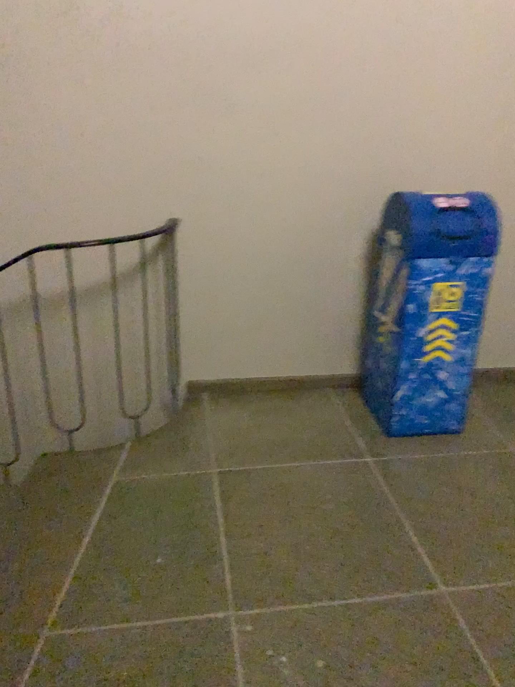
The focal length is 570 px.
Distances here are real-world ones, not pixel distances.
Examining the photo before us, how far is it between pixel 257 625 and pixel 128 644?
0.37 metres

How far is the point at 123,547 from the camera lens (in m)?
1.95

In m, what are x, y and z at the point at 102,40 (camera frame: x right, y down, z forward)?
(-0.64, -1.22, 2.36)

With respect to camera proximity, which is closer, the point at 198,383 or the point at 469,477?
the point at 469,477

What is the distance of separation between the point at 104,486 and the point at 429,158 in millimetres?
2083

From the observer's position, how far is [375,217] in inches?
112

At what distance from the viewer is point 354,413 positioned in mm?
2859

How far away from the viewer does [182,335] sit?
290 centimetres

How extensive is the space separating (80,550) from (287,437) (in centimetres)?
105

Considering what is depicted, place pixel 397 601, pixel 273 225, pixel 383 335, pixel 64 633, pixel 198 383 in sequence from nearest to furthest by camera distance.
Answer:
pixel 64 633 < pixel 397 601 < pixel 383 335 < pixel 273 225 < pixel 198 383

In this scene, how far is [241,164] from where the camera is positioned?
2.62 metres

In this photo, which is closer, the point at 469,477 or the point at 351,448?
the point at 469,477

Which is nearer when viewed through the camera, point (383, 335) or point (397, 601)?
point (397, 601)

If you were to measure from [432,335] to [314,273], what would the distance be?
669 mm

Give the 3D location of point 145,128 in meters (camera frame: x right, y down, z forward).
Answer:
(-0.49, -0.91, 2.51)

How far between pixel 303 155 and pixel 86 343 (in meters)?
1.38

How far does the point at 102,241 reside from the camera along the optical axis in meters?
2.31

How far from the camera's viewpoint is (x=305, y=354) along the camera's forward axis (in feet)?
9.86

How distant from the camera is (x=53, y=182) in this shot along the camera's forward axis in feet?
8.34

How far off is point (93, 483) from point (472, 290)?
1722 mm

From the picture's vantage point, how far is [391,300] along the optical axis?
8.03ft

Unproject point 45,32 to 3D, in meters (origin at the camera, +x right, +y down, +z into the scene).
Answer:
(-0.86, -1.24, 2.32)

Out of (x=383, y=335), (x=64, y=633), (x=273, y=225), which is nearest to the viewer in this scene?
(x=64, y=633)
